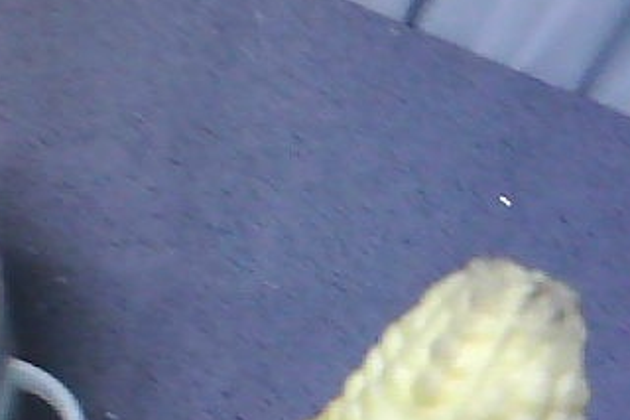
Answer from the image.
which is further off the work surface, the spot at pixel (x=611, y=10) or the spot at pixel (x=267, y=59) The spot at pixel (x=611, y=10).
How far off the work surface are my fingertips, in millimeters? 339 mm.
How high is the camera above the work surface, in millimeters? 453 mm.
